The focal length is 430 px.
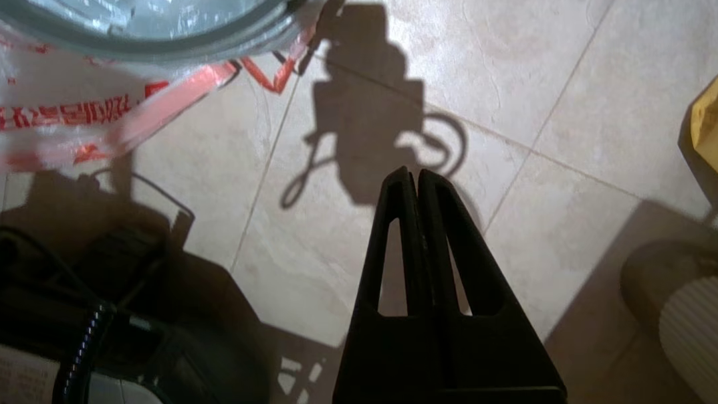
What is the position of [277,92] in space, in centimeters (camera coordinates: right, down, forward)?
(-9.9, -13.3, 53.0)

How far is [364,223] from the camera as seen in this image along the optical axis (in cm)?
59.3

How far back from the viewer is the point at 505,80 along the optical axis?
513 millimetres

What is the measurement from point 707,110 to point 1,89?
0.824m

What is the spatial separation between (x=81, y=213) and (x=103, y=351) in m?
0.278

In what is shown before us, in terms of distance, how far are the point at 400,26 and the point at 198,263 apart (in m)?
0.418

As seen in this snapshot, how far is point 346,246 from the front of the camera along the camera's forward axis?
0.606 metres

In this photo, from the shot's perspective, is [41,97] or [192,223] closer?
[41,97]

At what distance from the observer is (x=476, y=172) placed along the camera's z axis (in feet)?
1.832

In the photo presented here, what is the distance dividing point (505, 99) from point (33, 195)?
0.625m

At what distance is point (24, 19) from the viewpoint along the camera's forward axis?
0.778ft

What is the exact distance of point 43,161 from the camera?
536mm

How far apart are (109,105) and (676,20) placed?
658 millimetres

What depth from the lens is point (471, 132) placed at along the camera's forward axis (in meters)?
0.540

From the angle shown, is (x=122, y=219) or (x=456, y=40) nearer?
(x=456, y=40)

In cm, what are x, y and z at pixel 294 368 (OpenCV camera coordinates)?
(-10.2, 26.4, 68.8)

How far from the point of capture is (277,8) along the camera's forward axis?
0.253 meters

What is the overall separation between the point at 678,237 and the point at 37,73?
2.704ft

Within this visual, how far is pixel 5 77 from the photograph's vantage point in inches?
19.46

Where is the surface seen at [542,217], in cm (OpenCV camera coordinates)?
(25.2, 2.1, 57.8)

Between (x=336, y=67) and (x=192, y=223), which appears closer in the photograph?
(x=336, y=67)
